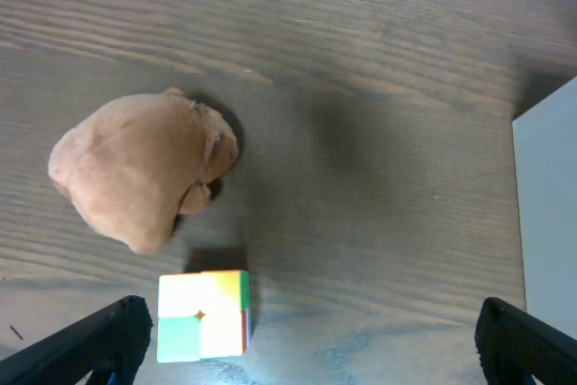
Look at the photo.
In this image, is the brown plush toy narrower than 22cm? Yes.
